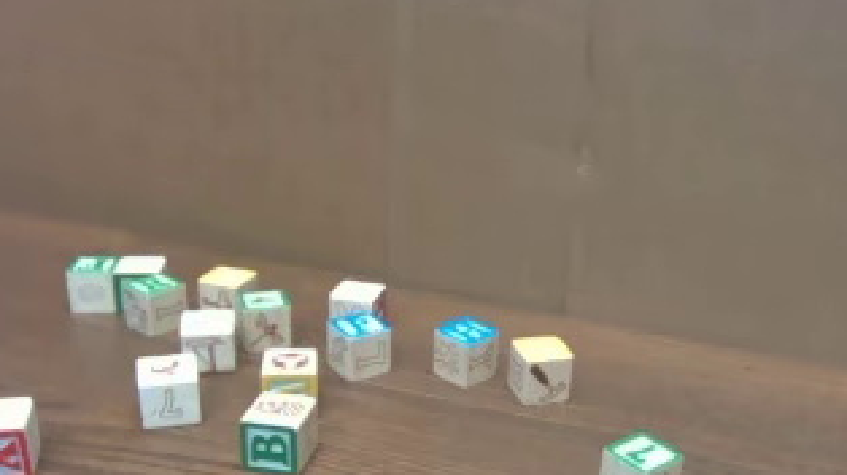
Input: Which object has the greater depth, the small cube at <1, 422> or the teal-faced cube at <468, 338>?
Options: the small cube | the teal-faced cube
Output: the teal-faced cube
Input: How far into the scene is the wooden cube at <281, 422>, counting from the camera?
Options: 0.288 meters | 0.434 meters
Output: 0.434 meters
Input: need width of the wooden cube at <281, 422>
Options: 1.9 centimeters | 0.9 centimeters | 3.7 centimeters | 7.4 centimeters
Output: 3.7 centimeters
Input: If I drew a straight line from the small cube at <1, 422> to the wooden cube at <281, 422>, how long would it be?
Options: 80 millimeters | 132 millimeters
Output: 132 millimeters
